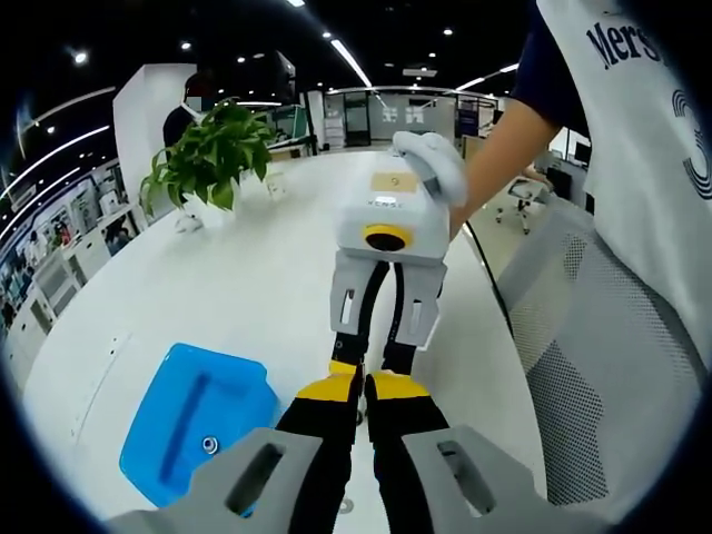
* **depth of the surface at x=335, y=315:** 17.7cm
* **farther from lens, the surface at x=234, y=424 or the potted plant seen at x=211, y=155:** the potted plant seen at x=211, y=155
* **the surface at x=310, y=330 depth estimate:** 26.7cm
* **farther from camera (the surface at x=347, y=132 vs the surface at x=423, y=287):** the surface at x=347, y=132
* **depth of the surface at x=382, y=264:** 18.4cm
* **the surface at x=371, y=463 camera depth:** 14.1cm
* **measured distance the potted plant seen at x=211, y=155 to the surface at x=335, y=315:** 44.6cm
